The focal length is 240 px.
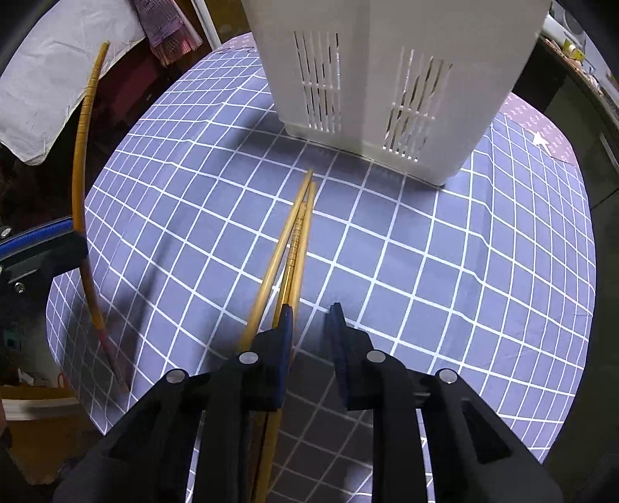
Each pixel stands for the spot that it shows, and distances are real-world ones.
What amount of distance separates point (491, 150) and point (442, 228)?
0.371ft

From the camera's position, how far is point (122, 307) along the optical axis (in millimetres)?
152

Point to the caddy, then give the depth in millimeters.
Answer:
(387, 77), 88 millimeters

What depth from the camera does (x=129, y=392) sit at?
0.430 feet

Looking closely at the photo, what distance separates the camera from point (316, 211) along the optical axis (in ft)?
0.50

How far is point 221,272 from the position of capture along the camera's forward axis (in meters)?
0.15

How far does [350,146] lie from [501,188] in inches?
5.26

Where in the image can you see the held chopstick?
(79, 174)

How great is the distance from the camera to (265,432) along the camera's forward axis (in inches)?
4.54

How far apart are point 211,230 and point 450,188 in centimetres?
17.6

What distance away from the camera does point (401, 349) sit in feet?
0.41

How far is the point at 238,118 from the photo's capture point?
19.1cm

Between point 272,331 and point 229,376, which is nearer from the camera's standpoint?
point 229,376

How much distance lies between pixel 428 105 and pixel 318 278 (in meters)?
0.12

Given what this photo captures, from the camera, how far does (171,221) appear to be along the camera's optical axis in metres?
0.17

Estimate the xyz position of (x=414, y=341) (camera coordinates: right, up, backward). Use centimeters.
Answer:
(6.3, -5.0, -12.4)

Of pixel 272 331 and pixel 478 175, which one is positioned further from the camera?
pixel 478 175

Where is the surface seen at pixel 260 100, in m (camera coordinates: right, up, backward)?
(-0.046, 0.153, -0.195)
